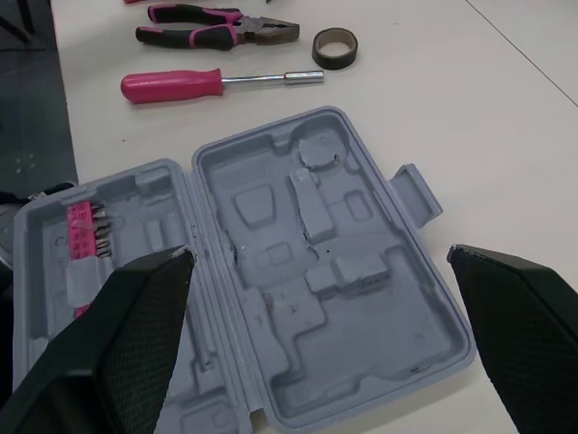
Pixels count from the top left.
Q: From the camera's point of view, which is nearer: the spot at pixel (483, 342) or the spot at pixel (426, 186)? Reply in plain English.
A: The spot at pixel (483, 342) is nearer.
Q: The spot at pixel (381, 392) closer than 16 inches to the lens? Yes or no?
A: Yes
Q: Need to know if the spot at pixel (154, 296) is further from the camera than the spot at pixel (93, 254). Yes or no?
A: No
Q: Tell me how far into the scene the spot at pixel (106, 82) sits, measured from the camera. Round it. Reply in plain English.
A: The spot at pixel (106, 82) sits about 13 inches away.
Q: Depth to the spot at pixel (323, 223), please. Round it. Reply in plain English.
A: Around 9 inches.
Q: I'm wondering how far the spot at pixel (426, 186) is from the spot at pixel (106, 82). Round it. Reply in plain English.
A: Looks like 11 inches.
